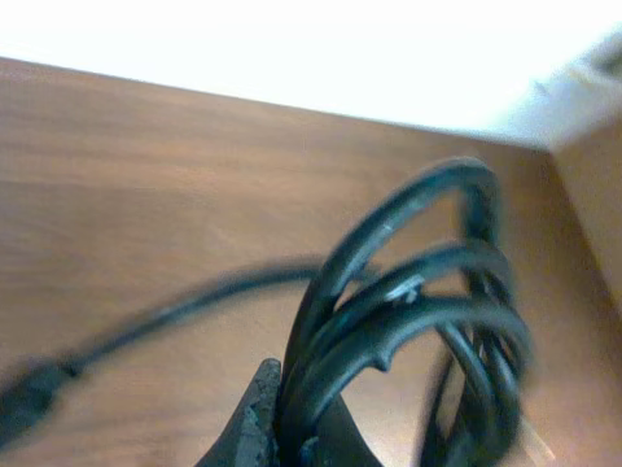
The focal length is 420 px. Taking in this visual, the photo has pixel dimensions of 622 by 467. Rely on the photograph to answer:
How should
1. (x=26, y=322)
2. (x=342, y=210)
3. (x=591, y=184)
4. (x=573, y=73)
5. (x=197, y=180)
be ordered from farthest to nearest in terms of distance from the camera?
(x=591, y=184) > (x=573, y=73) > (x=342, y=210) > (x=197, y=180) > (x=26, y=322)

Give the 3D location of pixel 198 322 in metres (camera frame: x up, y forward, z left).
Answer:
(-0.089, 0.418, 0.112)

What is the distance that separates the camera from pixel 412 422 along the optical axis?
48.1cm

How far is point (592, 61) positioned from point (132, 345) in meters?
0.710

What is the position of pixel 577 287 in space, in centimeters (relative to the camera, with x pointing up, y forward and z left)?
(-9.2, 72.0, -45.3)

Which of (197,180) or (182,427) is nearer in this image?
(182,427)

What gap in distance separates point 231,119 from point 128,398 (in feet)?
1.115

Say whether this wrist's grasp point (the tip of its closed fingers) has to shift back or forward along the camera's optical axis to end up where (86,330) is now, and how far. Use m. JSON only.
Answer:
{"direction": "forward", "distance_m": 0.276}

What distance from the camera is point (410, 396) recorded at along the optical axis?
492mm

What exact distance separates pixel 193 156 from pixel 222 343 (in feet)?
0.709

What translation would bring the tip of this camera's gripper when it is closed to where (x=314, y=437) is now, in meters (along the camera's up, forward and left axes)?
(0.003, -0.032, -0.004)

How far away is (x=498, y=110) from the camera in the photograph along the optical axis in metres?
0.695

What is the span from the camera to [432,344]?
1.759 ft

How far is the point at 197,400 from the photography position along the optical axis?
1.280ft

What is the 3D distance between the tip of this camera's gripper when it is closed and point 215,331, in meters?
0.346

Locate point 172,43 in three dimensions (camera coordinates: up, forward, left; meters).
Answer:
(0.210, 0.459, 0.153)

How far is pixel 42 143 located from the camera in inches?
16.38

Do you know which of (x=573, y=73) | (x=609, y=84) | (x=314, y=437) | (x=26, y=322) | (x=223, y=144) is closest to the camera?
(x=314, y=437)

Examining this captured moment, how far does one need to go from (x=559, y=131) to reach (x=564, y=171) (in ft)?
0.316

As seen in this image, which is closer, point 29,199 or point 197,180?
point 29,199

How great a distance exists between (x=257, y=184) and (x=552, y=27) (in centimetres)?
42.6

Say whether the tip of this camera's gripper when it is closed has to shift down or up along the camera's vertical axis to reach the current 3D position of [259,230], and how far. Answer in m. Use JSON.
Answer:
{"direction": "up", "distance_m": 0.038}

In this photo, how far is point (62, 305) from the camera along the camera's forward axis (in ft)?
1.216

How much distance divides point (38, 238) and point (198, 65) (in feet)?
0.859

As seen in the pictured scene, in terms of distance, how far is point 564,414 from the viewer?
1.940 feet

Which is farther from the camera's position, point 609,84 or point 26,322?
point 609,84

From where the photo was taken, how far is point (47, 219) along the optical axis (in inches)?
15.41
